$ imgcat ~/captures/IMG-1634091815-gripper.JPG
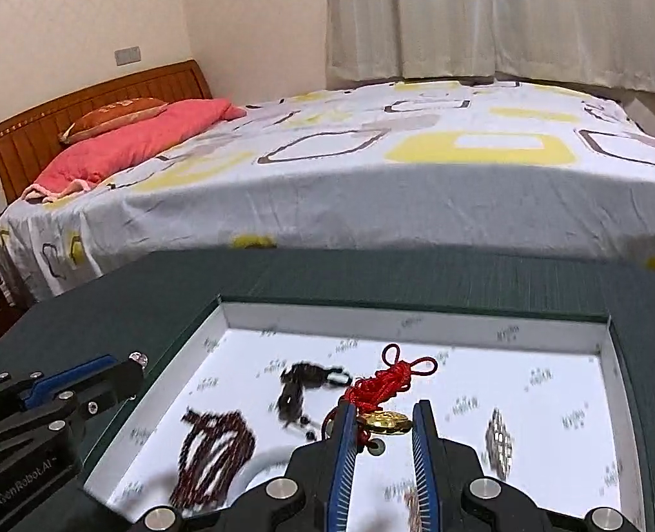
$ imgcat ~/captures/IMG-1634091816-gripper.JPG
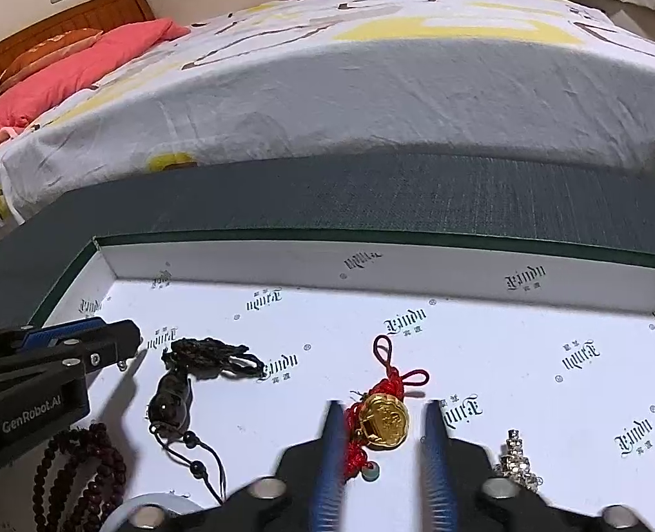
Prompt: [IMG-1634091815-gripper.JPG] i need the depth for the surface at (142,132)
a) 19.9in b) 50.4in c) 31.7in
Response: b)

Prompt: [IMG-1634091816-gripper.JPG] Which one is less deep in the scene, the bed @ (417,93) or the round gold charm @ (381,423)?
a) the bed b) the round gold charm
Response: b)

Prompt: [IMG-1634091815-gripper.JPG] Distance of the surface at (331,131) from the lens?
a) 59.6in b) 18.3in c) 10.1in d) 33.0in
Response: d)

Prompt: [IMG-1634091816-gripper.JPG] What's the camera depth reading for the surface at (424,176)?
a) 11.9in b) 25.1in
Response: a)

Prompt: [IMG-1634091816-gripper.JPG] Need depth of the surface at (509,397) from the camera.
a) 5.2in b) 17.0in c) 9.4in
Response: a)

